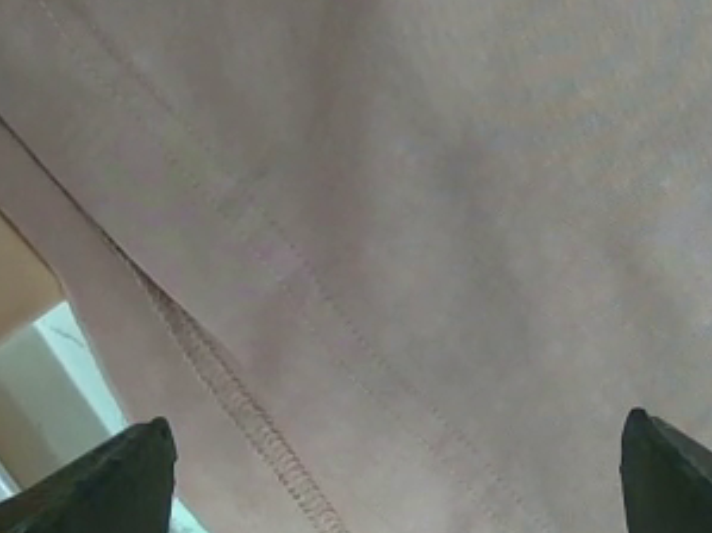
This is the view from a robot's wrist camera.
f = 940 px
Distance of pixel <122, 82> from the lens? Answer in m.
0.189m
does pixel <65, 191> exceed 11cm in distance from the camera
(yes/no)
Yes
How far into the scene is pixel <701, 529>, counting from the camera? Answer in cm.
10.6cm
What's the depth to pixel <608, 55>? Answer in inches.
6.7in
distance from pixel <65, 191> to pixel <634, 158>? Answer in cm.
10.9cm
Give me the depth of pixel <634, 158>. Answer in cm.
17.5cm
